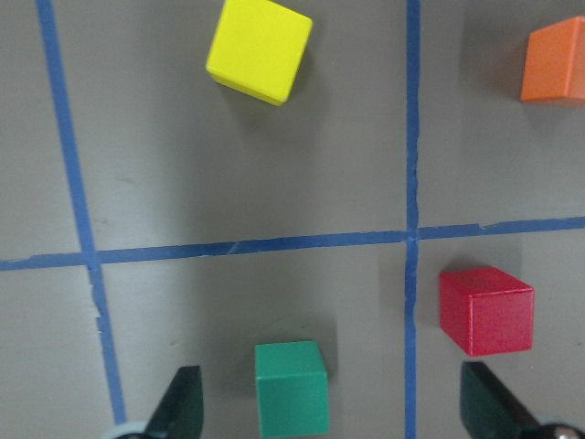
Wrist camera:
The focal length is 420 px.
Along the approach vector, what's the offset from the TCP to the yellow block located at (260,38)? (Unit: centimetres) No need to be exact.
About 10 centimetres, forward only.
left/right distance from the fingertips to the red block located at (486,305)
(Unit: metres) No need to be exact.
Just about 0.12 metres to the right.
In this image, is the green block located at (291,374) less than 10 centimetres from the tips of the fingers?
no
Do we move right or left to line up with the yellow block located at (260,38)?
The yellow block located at (260,38)? left.
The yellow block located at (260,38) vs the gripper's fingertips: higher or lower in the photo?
In the photo, the yellow block located at (260,38) appears higher than the gripper's fingertips.
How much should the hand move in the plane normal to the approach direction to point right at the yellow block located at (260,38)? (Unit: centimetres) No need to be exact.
You'd move 3 centimetres to the left and 15 centimetres up.
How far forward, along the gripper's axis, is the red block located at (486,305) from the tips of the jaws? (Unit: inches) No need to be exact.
About 5 inches along the axis.
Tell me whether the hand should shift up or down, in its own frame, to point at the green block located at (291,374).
To aim directly at the green block located at (291,374), the end effector must shift, in its own frame, down.
